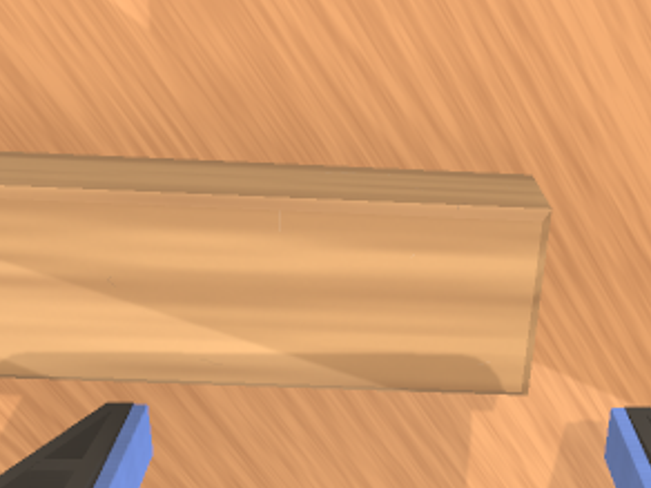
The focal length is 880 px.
Q1. How far are the point at <402, 437> and the block at <239, 272> from each other?
Options: 9.9 cm | 46.8 cm | 21.5 cm | 4.6 cm
A1. 4.6 cm

Q2. the depth at the block at <239, 272>?
Options: 16.0 cm | 11.2 cm | 7.8 cm | 5.5 cm
A2. 11.2 cm

Q3. The point at <188, 103>: more than 5.6 cm from the lens or not?
Options: No | Yes
A3. Yes

Q4. Could you tell me how far apart the point at <25, 125> and the point at <467, 152> really are?
Options: 3.4 cm | 6.1 cm
A4. 6.1 cm

Q5. Say which is more distant from the camera: the point at <273, 72> or the point at <402, 437>.
Options: the point at <402, 437> | the point at <273, 72>
A5. the point at <402, 437>

Q6. please estimate depth for the point at <467, 152>
Options: 6.8 cm | 12.3 cm | 3.8 cm
A6. 12.3 cm

Q7. From where this photo was taken, how far away is the point at <25, 125>?
Options: 18.3 cm | 12.4 cm
A7. 12.4 cm

